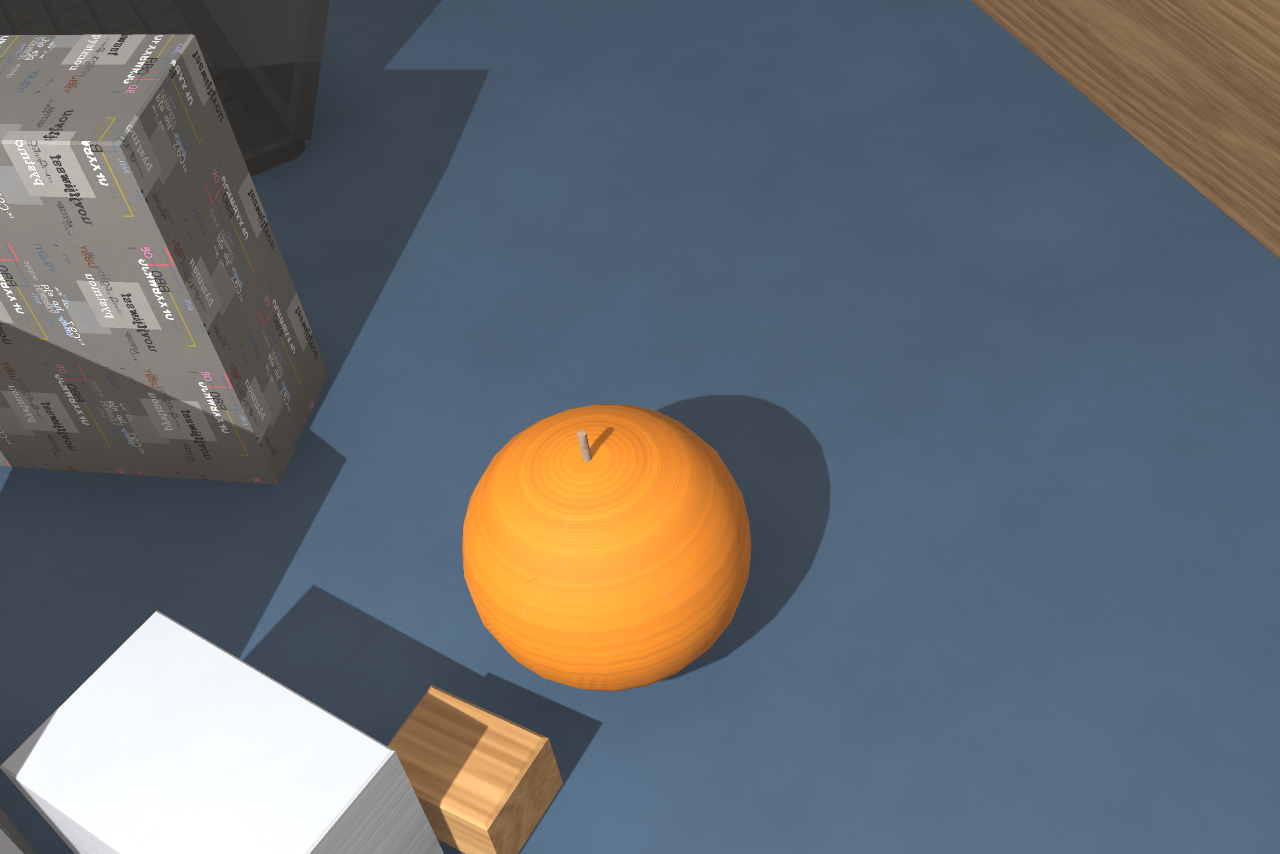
The camera is separated from the spot at [69, 226] by 17.0 in.
The camera sees the block near [476, 773] at a depth of 15.4 in.
From the lens, the spot at [358, 22] is about 28.0 in away.
Relative to the camera, the spot at [830, 71] sits at a depth of 25.0 in.
